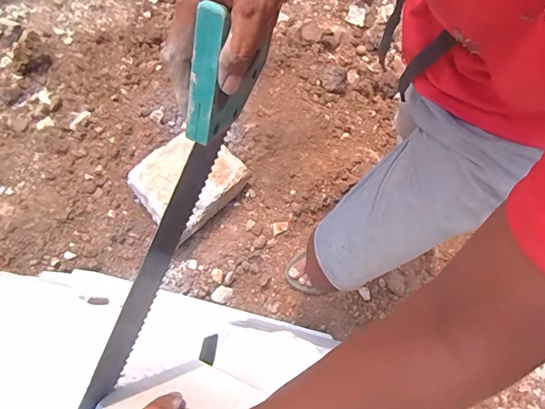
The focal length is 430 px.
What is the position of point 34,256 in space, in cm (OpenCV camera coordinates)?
(-54.3, 12.0, 103.1)

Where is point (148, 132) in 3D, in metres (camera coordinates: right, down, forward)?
(-0.316, -0.185, 1.135)

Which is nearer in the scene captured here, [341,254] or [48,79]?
[341,254]

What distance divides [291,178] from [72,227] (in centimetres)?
54.4

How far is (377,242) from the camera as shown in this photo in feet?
1.827

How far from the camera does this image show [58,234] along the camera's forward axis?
1.062 meters

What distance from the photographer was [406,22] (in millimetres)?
546

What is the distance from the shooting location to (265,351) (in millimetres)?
637

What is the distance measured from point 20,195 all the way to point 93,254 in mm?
226

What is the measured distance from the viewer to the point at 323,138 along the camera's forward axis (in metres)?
1.200

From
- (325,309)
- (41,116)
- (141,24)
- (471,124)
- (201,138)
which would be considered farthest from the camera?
(141,24)

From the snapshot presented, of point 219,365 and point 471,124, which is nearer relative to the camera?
point 471,124

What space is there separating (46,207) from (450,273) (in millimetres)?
1030

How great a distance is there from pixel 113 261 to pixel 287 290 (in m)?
0.423

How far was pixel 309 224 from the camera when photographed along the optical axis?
3.526ft

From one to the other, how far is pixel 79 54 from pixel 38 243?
63.1cm

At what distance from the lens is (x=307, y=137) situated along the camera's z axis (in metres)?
1.172

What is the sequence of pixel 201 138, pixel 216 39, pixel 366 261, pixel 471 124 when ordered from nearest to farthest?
1. pixel 216 39
2. pixel 201 138
3. pixel 471 124
4. pixel 366 261

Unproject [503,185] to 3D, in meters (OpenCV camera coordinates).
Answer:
(0.267, -0.022, 0.483)

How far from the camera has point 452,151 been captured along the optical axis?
0.510 meters

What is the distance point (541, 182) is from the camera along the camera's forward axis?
192mm

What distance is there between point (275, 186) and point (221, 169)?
151 millimetres

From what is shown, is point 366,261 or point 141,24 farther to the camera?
point 141,24
